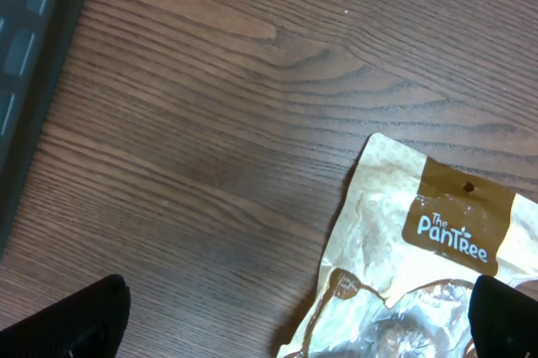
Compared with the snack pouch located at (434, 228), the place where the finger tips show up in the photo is lower.
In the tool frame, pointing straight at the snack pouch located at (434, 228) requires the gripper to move down.
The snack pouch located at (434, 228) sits 6.0 in from the gripper's fingertips.
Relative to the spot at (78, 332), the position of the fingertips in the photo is higher.
